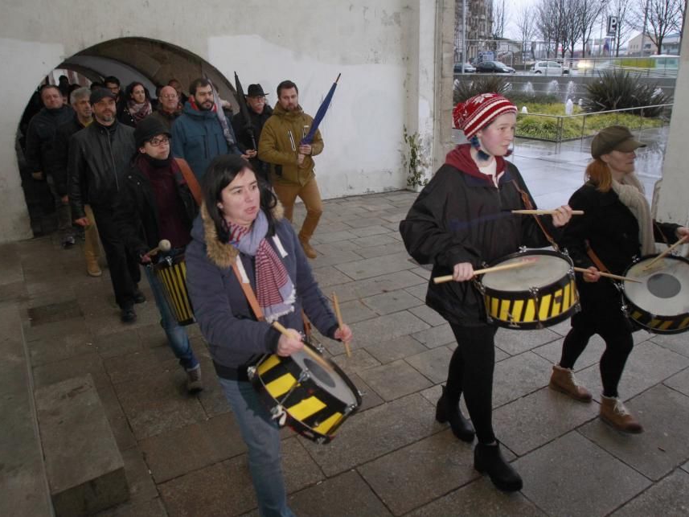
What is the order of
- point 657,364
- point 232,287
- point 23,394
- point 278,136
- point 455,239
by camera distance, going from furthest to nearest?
point 278,136, point 657,364, point 23,394, point 455,239, point 232,287

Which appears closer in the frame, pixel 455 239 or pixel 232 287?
pixel 232 287

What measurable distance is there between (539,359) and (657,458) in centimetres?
120

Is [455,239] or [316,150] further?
[316,150]

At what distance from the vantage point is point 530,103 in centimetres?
2182

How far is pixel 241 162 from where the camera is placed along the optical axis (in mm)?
2281

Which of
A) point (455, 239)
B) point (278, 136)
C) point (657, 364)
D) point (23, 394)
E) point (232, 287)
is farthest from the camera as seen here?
point (278, 136)

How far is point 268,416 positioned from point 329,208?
6.77m

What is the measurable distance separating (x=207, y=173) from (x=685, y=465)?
2958mm

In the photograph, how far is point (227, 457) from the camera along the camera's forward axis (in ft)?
10.7

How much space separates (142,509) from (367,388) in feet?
5.31

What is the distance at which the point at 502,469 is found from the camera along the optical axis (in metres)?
2.87

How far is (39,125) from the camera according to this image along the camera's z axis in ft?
22.1

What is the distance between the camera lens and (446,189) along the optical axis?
2716 millimetres

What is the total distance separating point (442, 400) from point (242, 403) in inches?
59.1

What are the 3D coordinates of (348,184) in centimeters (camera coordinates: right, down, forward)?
(7, -128, 960)

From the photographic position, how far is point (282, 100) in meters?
6.03

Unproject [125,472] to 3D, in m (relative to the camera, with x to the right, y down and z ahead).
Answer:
(-1.14, 1.12, 2.92)

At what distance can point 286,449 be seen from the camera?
3.32 m

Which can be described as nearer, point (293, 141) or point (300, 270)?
point (300, 270)

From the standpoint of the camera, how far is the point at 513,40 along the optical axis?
58929 millimetres

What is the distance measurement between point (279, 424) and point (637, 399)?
8.87 ft

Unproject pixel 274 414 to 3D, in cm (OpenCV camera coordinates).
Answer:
(-26, 58, 206)
